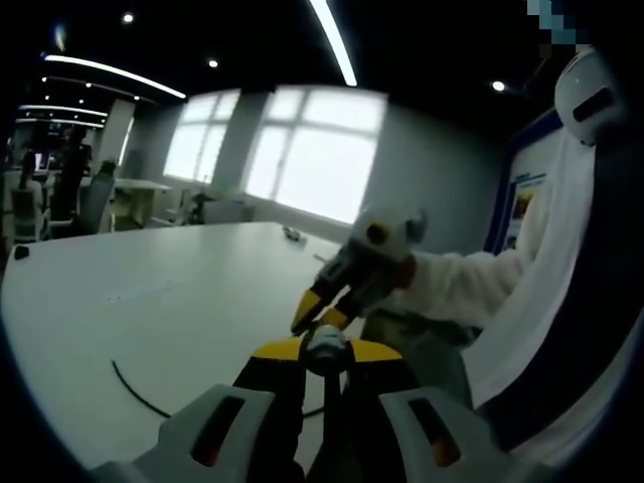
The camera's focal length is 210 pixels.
**Question:** Does pixel (396,362) or pixel (187,398) sit farther from the camera? Answer in JSON.
**Answer:** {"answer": "pixel (187,398)"}

**Question:** Let me know the depth of pixel (427,276). [cm] Answer in JSON.
**Answer:** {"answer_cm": 28.1}

**Question:** depth from camera for pixel (247,197)
[cm] Answer in JSON.
**Answer:** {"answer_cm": 276.1}

**Question:** Say how far pixel (396,362) is from pixel (427,276). [cm] Answer in JSON.
**Answer:** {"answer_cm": 23.0}

